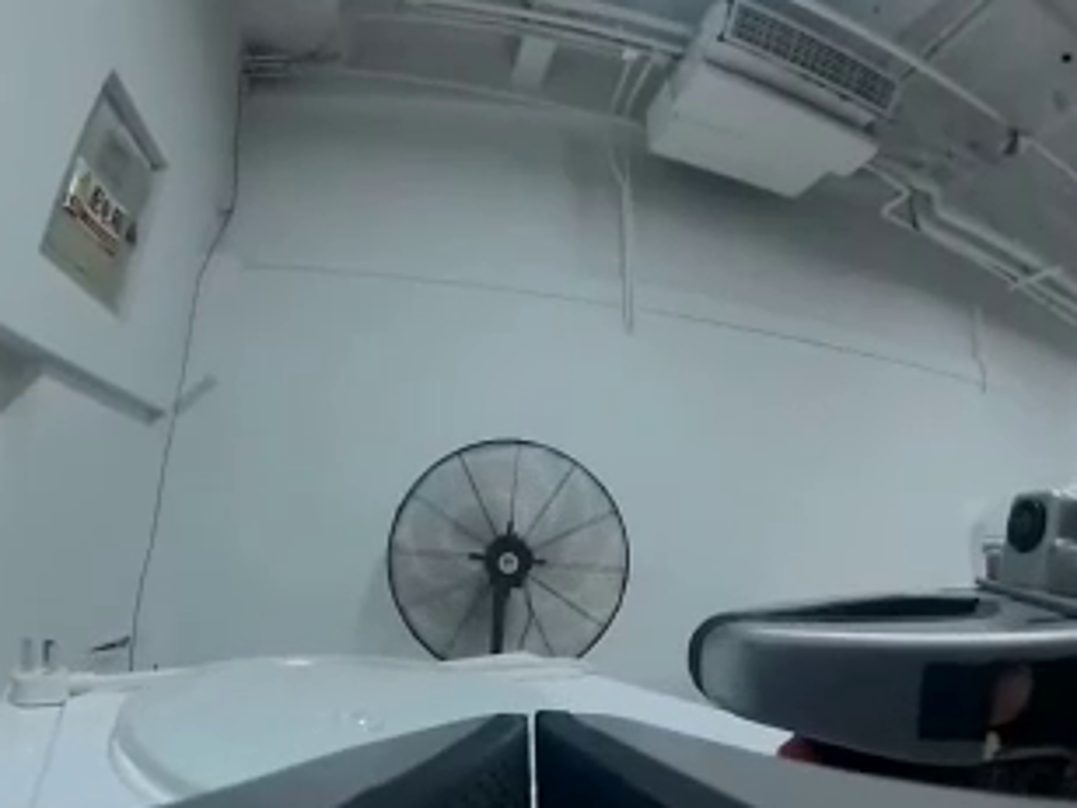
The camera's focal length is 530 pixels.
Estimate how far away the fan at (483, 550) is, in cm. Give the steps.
Physical span ~ 75.0 cm
Endpoints: (389, 553), (626, 546)
Span in pixels = sqrt((626 - 389)**2 + (553 - 546)**2) = 237 px
Distance from the camera = focal length * physical span / span in pixels = 530 * 75.0 / 237 = 167.7 cm
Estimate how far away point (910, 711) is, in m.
0.10
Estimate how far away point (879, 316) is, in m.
2.47
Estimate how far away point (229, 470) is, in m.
1.71
